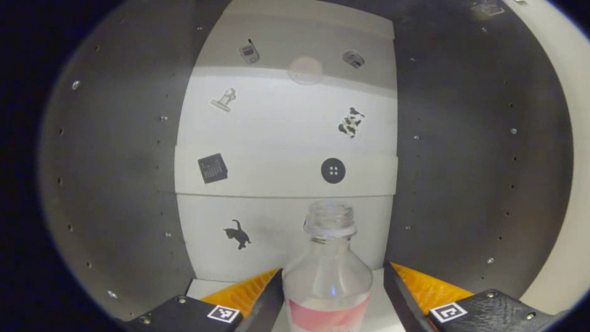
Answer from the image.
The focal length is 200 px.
How far from the camera would you say the spot at x=307, y=303 is, in inches?
=> 3.9
Looking at this photo, what's the depth of the spot at x=321, y=64, in inches?
=> 12.1
Tell me the distance from the viewpoint to the spot at x=208, y=211. In inches, please.
=> 11.2
